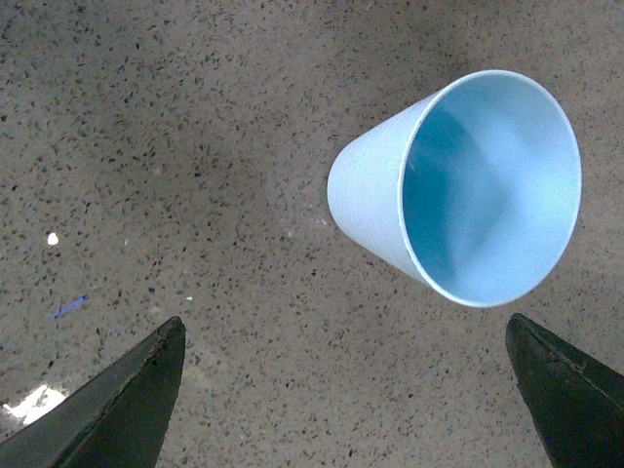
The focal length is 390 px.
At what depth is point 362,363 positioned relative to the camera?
0.699ft

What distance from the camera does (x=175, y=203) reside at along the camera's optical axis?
17.0 centimetres

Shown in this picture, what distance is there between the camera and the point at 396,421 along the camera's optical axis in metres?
0.226

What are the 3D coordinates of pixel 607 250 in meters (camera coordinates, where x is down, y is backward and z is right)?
(0.008, -0.279, 0.214)

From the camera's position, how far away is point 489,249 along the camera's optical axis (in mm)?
153

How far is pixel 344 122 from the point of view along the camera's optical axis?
195 millimetres

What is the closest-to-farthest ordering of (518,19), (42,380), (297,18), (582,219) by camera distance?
(42,380)
(297,18)
(518,19)
(582,219)

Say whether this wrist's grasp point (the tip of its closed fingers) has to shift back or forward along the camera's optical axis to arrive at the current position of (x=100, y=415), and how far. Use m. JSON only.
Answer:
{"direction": "back", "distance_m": 0.035}

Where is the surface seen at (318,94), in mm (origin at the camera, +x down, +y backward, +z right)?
(-70, -188, 3)

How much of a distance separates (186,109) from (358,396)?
171 millimetres

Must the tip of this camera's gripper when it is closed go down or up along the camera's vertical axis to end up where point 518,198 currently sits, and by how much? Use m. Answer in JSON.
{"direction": "up", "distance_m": 0.038}

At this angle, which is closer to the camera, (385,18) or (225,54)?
(225,54)

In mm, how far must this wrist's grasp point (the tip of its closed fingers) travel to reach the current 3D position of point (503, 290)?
69

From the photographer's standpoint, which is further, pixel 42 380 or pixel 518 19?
pixel 518 19

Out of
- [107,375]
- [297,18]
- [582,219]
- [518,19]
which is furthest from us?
[582,219]

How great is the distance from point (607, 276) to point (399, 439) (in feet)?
0.644

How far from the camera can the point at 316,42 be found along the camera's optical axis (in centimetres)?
18.6

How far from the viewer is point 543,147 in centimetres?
14.4

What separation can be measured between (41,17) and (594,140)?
31.8cm

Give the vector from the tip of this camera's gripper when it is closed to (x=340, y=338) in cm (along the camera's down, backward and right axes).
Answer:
(3.1, -10.6, 0.7)

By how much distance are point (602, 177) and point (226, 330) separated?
0.272m

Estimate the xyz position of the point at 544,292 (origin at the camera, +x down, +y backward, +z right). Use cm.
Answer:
(3.6, -25.9, 15.6)

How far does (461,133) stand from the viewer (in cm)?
16.2

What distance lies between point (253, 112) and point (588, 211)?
23.9 cm

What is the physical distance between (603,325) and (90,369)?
334 millimetres

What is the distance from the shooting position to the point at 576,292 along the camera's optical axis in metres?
0.271

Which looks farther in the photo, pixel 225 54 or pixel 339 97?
pixel 339 97
